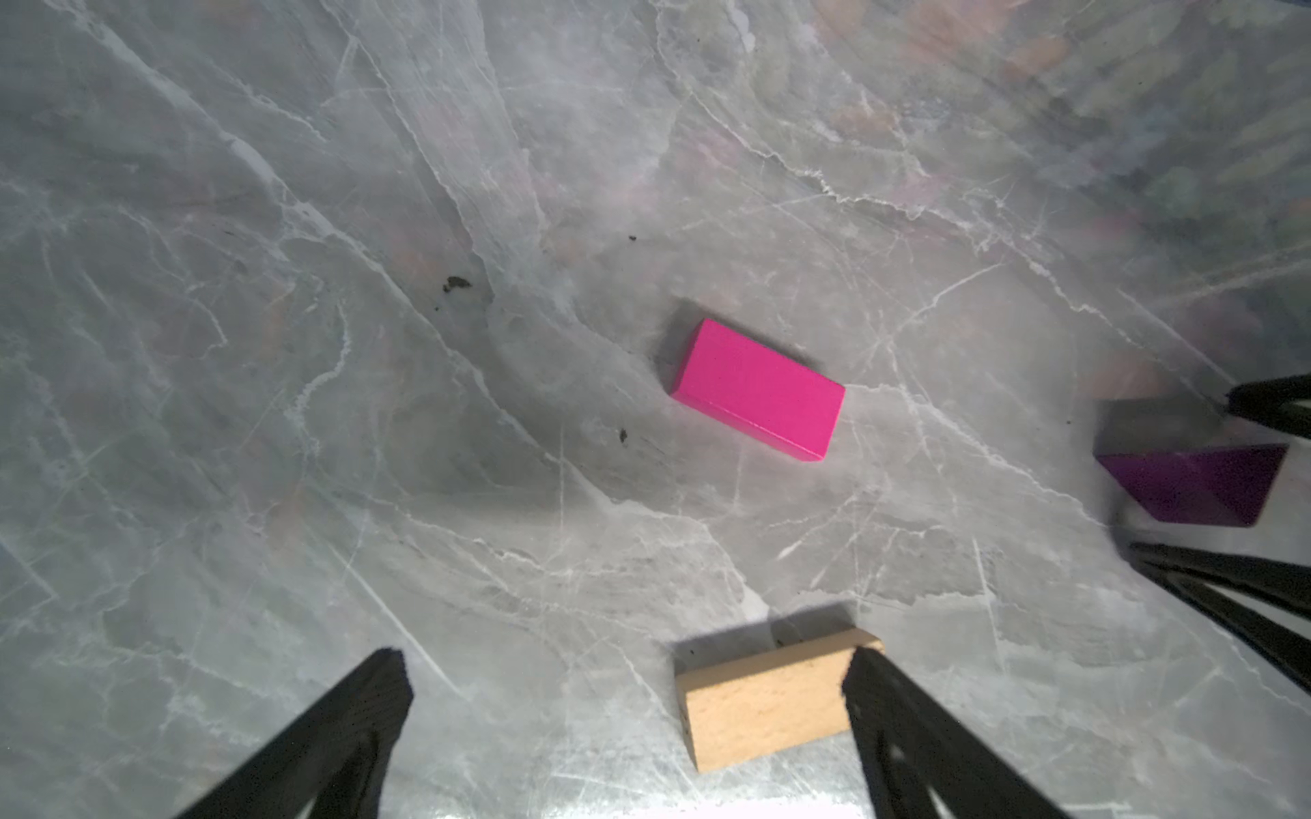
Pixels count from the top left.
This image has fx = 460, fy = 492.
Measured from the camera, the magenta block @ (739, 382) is 16.8 cm away.
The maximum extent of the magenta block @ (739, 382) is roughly 6.1 cm.
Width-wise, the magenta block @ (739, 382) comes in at 3.0 cm.
